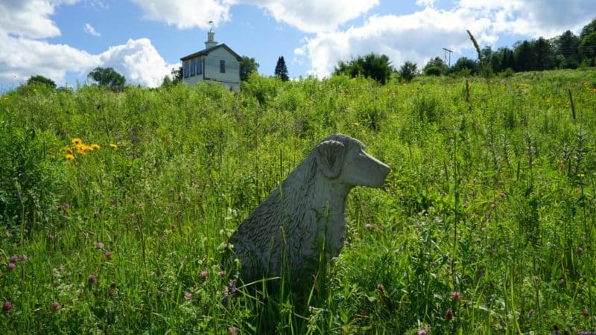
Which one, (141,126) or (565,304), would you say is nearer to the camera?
(565,304)

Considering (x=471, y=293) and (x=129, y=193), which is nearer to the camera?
(x=471, y=293)

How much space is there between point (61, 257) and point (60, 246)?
404 mm

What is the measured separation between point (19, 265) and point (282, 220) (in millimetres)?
1661

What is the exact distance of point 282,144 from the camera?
5676 millimetres

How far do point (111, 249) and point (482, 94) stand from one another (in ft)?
31.4

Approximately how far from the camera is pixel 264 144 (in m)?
6.11

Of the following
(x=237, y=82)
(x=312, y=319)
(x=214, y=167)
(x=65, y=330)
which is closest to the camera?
(x=312, y=319)

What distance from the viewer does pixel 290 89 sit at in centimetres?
1198

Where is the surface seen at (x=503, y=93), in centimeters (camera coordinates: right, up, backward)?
(507, 183, -953)

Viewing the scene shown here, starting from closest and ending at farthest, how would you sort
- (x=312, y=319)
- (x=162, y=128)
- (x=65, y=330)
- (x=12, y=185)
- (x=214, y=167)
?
1. (x=312, y=319)
2. (x=65, y=330)
3. (x=12, y=185)
4. (x=214, y=167)
5. (x=162, y=128)

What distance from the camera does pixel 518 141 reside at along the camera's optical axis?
5402mm

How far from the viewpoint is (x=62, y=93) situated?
1074cm

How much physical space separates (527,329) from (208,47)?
41.2 metres

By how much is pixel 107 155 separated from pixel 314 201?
408cm

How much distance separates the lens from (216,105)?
32.3ft

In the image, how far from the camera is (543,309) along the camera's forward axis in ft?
6.57

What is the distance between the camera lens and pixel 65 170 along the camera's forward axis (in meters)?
4.08

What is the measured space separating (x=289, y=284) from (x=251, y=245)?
480 mm

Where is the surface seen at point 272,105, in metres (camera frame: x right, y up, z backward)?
(-0.69, 1.68, -10.40)

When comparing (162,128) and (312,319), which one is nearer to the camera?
(312,319)

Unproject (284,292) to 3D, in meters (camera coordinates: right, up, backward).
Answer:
(-0.08, -0.72, -2.21)

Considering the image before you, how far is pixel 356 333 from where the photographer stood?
2.08 meters
